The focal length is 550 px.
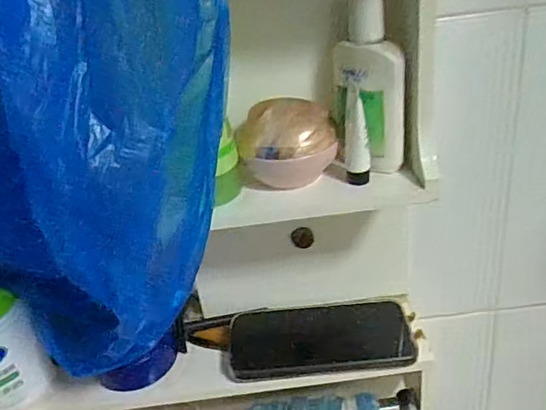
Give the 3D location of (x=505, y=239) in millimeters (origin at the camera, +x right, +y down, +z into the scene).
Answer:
(218, 32, 506)

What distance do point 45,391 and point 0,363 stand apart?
4.8 centimetres

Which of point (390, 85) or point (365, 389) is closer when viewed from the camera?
point (390, 85)

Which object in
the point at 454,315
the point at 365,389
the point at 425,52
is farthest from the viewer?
the point at 454,315

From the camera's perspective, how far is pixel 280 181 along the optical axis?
0.398 meters

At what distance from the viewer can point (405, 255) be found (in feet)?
1.649

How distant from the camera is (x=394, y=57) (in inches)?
14.36

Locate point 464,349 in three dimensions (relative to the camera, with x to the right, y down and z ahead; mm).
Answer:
(205, 155, 579)

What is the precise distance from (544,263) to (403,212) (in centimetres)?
16.4

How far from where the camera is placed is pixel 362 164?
15.12 inches

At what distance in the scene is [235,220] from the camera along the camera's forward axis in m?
0.408

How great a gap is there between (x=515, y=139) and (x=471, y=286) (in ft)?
0.511

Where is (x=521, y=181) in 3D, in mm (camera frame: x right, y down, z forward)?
(221, -21, 478)

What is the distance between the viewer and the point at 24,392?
45.7 centimetres

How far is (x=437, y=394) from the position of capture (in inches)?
23.91

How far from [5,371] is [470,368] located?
0.459m

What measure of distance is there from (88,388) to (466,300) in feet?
1.201

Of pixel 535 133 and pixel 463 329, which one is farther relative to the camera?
pixel 463 329

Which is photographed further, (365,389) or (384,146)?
(365,389)

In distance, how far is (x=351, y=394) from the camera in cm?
49.6

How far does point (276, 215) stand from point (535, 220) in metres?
0.253

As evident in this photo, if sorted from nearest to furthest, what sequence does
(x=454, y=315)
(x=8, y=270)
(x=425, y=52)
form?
(x=425, y=52)
(x=8, y=270)
(x=454, y=315)

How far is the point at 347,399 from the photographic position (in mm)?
498
